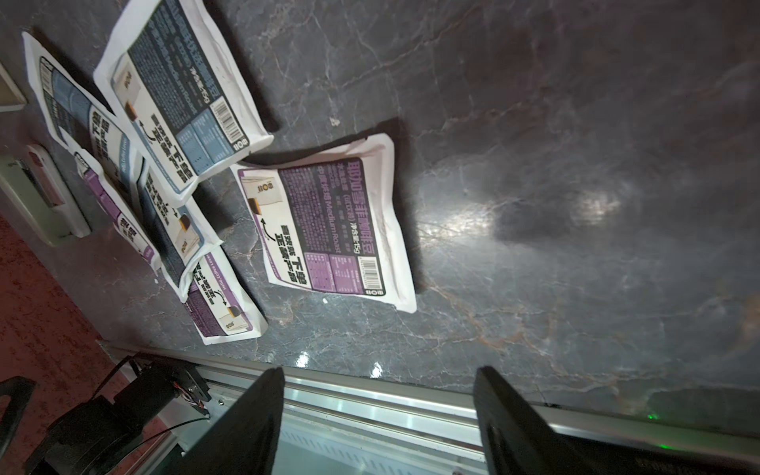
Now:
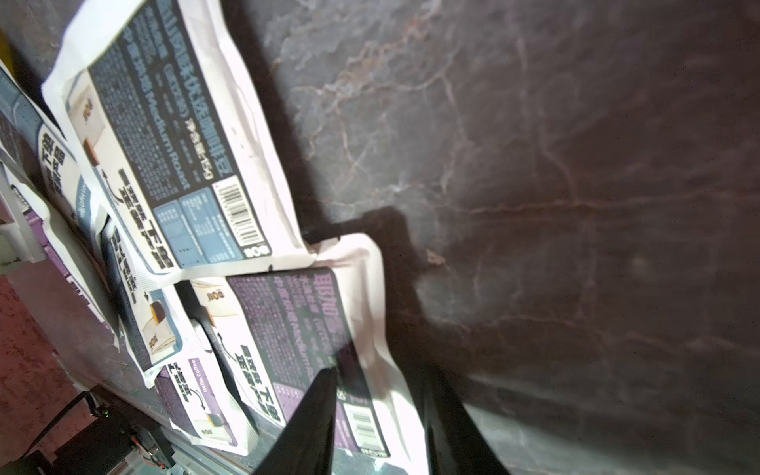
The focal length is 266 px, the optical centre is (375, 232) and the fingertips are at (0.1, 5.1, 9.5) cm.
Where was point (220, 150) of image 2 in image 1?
[211, 82]
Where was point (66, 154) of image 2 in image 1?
[110, 123]
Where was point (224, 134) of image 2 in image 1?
[212, 71]
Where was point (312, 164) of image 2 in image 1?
[263, 84]
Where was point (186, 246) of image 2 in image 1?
[199, 155]
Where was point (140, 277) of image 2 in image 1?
[170, 200]
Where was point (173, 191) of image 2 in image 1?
[187, 118]
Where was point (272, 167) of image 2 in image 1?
[242, 86]
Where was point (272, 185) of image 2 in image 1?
[243, 98]
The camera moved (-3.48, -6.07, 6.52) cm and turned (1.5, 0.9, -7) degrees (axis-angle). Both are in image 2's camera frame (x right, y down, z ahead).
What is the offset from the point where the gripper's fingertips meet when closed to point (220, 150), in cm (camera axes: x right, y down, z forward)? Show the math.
Match in image 1: (211, 82)
Lens distortion: small, but non-square pixels can throw off triangulation
Estimated depth ≈ 8.5 cm
Right of the camera ≈ -4.9 cm
Down from the camera ≈ -2.4 cm
Offset = (right, down, depth) − fingertips = (-4.9, -2.4, 8.5) − (0.1, 5.1, 9.5) = (-5.0, -7.5, -1.0) cm
Between the fingers? no
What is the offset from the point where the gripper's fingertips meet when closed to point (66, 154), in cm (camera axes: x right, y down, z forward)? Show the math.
Match in image 1: (110, 123)
Lens distortion: small, but non-square pixels can throw off triangulation
Estimated depth ≈ 14.5 cm
Right of the camera ≈ -16.9 cm
Down from the camera ≈ -4.0 cm
Offset = (right, down, depth) − fingertips = (-16.9, -4.0, 14.5) − (0.1, 5.1, 9.5) = (-17.0, -9.1, 5.0) cm
Between the fingers? no
